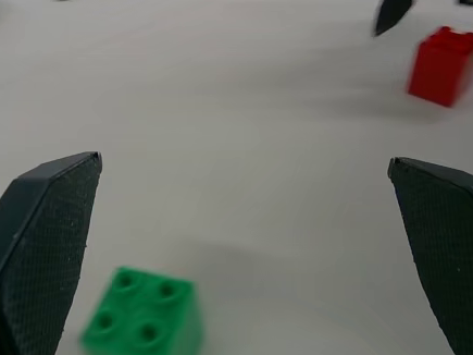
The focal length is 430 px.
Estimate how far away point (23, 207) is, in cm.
6.9
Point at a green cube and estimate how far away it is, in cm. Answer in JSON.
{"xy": [142, 337], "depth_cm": 14.1}
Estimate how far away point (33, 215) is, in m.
0.07
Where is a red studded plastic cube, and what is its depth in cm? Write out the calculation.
Location: (447, 57)
Opposite edges: (434, 101), (454, 31)
Apparent size = sqrt((454 - 434)**2 + (101 - 31)**2) = 73 px
Physical size ~ 4.6 cm
Distance from the camera = focal length * physical size / apparent size = 430 * 4.6 / 73 = 27.1 cm
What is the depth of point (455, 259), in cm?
7.6
